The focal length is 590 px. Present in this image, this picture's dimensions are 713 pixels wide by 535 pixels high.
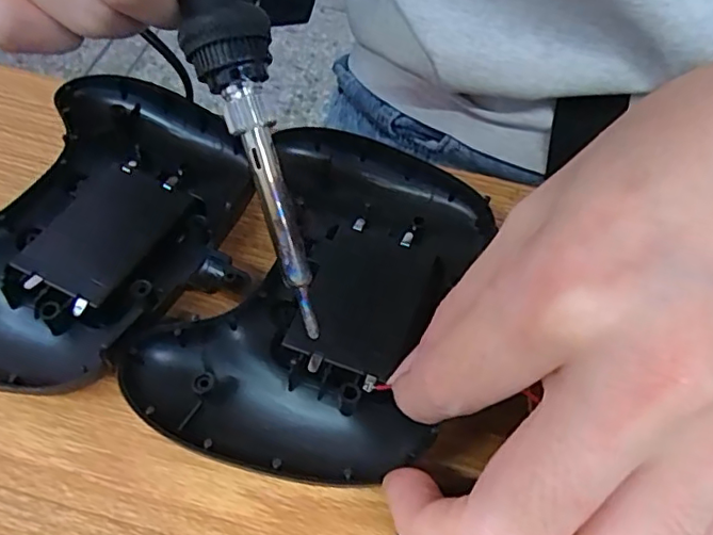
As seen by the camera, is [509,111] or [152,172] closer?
[152,172]

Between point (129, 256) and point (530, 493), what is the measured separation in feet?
0.472

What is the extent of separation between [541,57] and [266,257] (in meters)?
0.153

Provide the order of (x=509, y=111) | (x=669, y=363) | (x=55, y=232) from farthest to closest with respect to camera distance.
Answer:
(x=509, y=111) > (x=55, y=232) > (x=669, y=363)

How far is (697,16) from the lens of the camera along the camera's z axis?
21.8cm

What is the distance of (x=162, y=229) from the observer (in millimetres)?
202

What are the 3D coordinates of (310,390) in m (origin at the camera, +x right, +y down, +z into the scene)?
(-0.014, 0.037, 0.179)

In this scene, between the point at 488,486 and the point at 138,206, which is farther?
the point at 138,206

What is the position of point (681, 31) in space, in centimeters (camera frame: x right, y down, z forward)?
(12.1, -8.8, 21.9)

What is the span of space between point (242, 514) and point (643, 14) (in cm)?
21.9

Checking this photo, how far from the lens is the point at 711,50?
222mm

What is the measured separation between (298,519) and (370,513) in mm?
20

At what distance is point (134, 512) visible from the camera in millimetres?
163

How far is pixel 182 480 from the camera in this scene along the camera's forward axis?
0.553ft

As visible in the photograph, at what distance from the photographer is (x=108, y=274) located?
0.189 metres

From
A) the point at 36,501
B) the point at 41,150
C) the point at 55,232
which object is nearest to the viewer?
the point at 36,501

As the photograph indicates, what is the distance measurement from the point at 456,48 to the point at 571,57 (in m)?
0.053

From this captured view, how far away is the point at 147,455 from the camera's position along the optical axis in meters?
0.172

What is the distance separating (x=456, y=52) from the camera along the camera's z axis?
0.911ft

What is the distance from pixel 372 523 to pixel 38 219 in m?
0.146

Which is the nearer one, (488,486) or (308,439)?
(488,486)

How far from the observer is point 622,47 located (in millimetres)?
240

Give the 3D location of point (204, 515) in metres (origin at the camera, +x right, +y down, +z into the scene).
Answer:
(-0.041, 0.067, 0.164)
